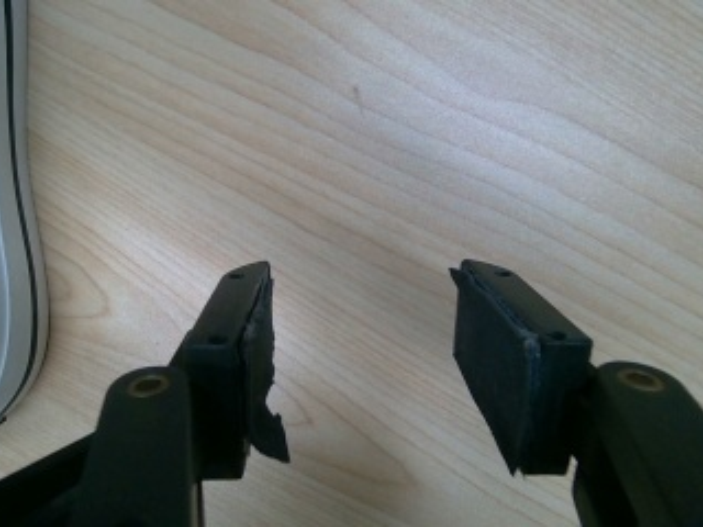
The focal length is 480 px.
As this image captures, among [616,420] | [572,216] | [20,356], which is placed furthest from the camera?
[572,216]

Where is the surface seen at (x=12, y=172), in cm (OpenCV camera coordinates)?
(-10.4, -2.8, 14.0)

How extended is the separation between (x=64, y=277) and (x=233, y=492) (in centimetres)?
9.1

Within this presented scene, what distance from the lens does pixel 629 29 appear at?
160mm

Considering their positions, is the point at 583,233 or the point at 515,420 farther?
the point at 583,233

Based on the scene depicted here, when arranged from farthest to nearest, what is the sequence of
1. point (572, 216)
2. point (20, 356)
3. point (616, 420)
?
1. point (572, 216)
2. point (20, 356)
3. point (616, 420)

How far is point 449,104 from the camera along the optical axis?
158mm

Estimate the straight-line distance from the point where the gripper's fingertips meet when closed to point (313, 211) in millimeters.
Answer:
52

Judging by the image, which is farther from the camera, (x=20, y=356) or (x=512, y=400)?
(x=20, y=356)

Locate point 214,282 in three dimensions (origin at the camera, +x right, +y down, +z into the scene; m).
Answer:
(-0.045, 0.006, 0.156)

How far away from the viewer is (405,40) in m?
0.157

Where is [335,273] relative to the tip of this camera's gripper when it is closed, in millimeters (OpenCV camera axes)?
(-8, -3, 44)

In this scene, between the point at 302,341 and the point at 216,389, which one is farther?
the point at 302,341

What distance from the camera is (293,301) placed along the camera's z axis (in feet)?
0.513

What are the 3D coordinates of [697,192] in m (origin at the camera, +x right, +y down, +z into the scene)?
(0.113, -0.023, 0.161)

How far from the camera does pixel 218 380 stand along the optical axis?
7.2cm

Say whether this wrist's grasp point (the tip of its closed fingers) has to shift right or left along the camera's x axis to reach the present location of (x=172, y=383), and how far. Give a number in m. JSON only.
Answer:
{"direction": "left", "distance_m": 0.029}

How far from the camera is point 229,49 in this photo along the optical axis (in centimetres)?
15.5

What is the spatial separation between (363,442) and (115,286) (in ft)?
0.318

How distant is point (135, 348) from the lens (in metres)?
0.154

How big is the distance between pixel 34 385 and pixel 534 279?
17.0cm

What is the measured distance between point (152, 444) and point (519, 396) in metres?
0.053

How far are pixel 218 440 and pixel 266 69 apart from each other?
123 mm

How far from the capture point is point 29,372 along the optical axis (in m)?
0.142

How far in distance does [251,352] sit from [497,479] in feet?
0.388

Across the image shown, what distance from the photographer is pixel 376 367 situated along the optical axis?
0.517 feet

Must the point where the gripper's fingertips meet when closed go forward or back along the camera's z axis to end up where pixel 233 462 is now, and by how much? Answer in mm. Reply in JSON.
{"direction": "back", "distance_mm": 37}
